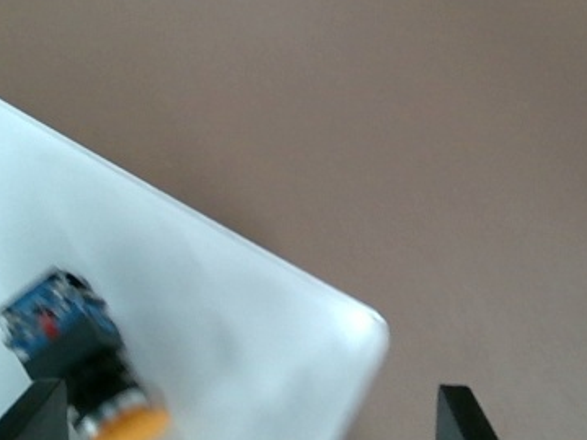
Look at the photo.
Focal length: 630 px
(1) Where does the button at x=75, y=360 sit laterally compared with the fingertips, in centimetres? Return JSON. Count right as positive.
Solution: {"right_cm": -8.1}
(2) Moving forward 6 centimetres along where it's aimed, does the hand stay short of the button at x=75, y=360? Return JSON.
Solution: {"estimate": true}
